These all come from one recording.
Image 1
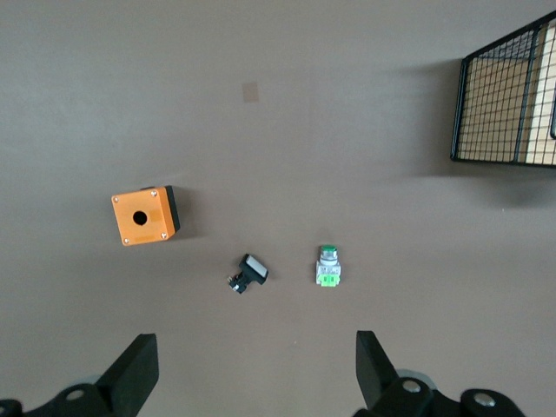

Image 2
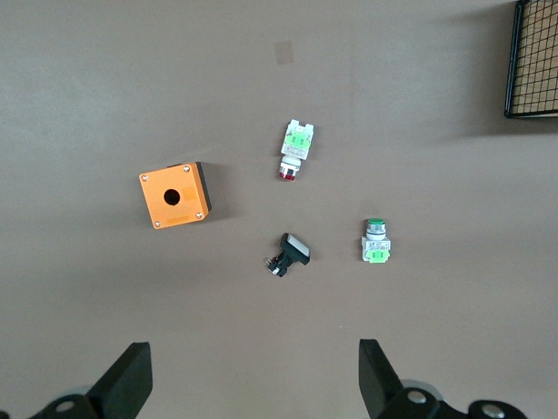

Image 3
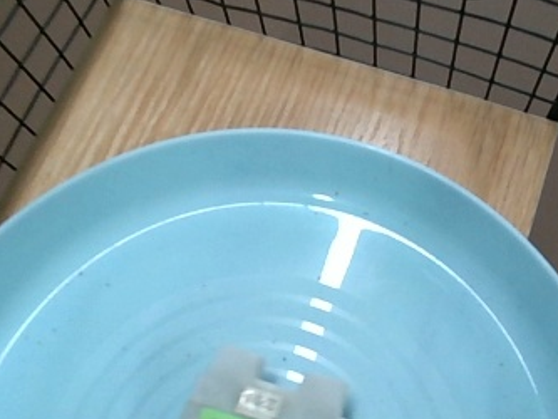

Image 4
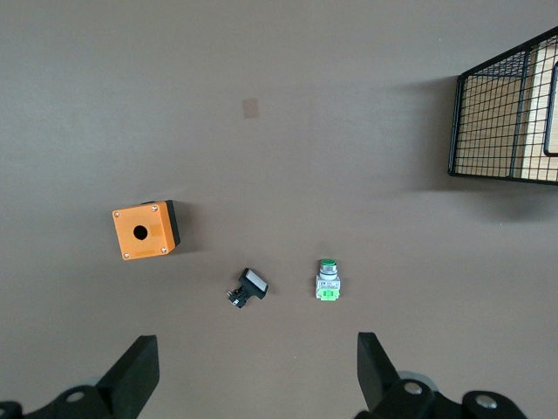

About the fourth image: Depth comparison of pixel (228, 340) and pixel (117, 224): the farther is pixel (228, 340).
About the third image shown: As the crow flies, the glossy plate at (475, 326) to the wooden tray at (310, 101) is 3.4 inches.
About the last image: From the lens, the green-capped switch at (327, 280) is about 21.8 inches away.
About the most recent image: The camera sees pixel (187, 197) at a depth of 21.9 inches.
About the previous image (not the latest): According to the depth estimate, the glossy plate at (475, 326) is 6.7 inches from the camera.
